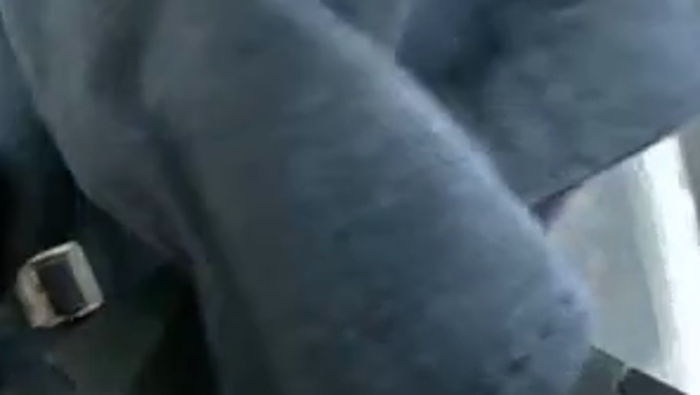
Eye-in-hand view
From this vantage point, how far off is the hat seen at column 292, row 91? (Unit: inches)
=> around 2.9 inches
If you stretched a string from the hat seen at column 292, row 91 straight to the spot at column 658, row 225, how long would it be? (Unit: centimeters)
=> around 26.5 centimeters
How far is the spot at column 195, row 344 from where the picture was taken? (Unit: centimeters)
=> around 9.0 centimeters
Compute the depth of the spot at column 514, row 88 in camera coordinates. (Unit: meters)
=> around 0.103 meters
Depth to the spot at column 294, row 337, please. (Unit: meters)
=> around 0.077 meters
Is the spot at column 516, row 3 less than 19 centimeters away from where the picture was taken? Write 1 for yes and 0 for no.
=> 1
